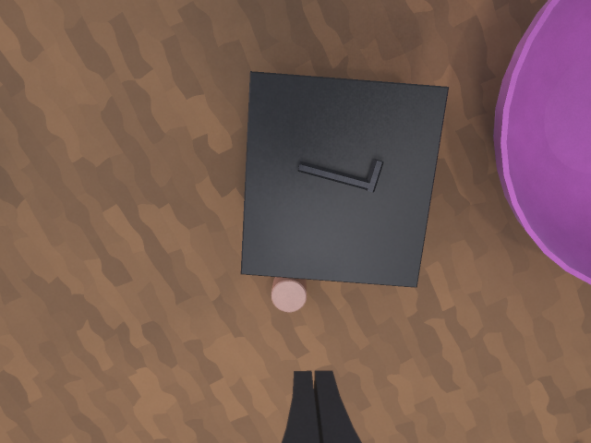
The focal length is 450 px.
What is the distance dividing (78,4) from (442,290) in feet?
1.05

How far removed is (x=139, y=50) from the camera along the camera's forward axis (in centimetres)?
29.7

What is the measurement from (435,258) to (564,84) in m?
0.14

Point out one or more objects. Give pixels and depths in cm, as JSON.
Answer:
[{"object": "cylinder", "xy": [289, 293], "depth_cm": 31.9}, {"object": "box", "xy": [329, 211], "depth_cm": 24.1}, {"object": "hex key", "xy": [345, 177], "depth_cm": 23.1}]

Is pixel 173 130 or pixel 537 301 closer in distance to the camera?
pixel 173 130

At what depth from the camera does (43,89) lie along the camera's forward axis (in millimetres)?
305

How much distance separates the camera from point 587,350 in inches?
13.84

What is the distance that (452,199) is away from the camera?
1.054ft

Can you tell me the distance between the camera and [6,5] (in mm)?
291

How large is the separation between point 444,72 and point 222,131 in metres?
0.15

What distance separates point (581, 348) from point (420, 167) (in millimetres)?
233

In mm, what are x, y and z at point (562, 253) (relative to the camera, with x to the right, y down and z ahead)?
(160, 19, 271)

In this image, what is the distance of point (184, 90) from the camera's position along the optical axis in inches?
11.97

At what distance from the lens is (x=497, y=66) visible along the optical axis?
11.71 inches

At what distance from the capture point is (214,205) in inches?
12.78

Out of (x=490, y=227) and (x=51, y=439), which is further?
(x=51, y=439)

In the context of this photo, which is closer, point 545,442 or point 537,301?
point 537,301

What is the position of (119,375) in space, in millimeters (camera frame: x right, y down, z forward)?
(-142, 124, 363)
